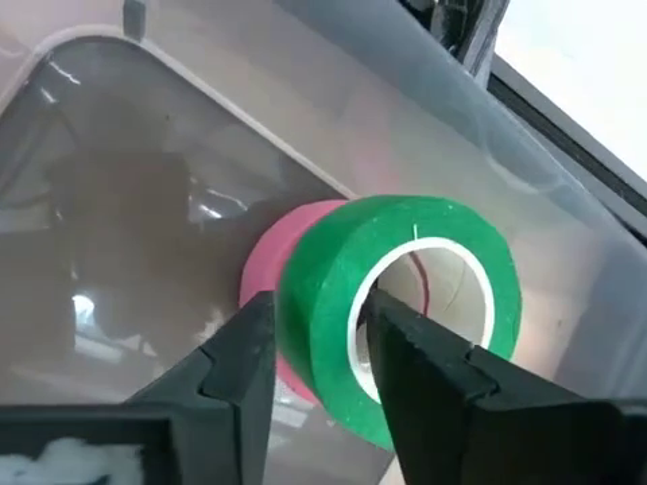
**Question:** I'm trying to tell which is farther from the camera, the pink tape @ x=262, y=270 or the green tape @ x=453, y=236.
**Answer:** From the camera's viewpoint, the farther of the pink tape @ x=262, y=270 and the green tape @ x=453, y=236 is the pink tape.

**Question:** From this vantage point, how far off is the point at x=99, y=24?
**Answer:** In this image, the depth of the point at x=99, y=24 is roughly 118 millimeters.

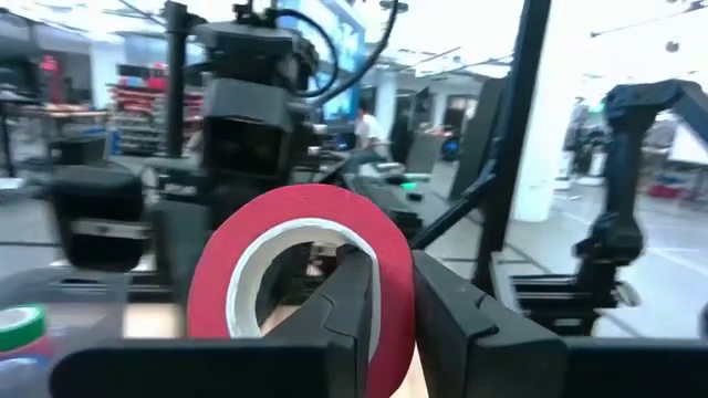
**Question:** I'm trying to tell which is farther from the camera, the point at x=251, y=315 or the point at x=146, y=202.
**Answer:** From the camera's viewpoint, the farther of the point at x=251, y=315 and the point at x=146, y=202 is the point at x=146, y=202.

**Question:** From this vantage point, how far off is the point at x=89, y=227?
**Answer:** In this image, the depth of the point at x=89, y=227 is roughly 195 millimeters.

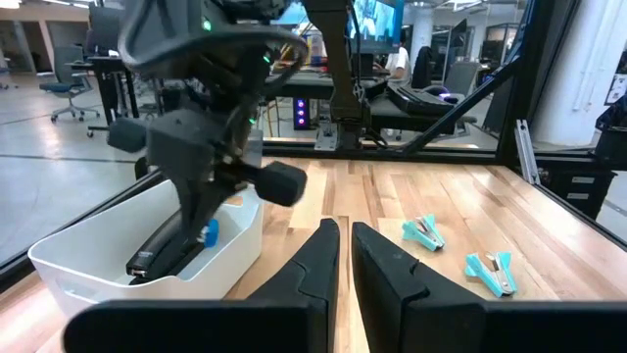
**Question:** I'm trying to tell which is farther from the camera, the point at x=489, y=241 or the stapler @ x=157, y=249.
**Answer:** From the camera's viewpoint, the farther of the point at x=489, y=241 and the stapler @ x=157, y=249 is the point at x=489, y=241.

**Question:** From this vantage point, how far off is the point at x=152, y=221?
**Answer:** In this image, the depth of the point at x=152, y=221 is roughly 378 millimeters.

